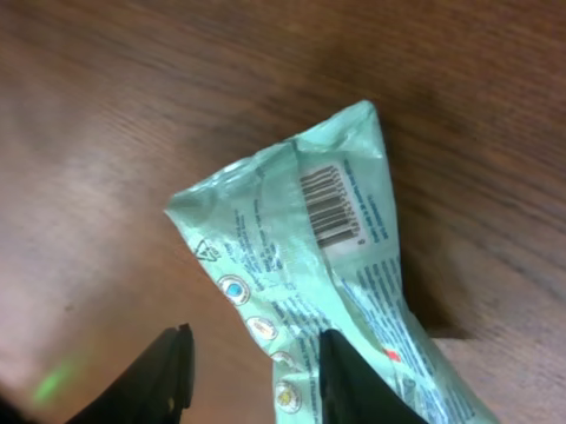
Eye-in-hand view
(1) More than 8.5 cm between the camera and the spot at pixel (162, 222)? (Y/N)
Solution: Y
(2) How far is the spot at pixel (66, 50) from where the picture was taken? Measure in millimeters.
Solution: 152 mm
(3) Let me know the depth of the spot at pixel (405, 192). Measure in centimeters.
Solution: 13.8 cm
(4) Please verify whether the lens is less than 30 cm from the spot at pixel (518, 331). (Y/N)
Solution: Y
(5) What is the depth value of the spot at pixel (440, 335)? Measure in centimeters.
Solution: 15.6 cm
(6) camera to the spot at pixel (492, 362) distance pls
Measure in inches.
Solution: 6.1 in
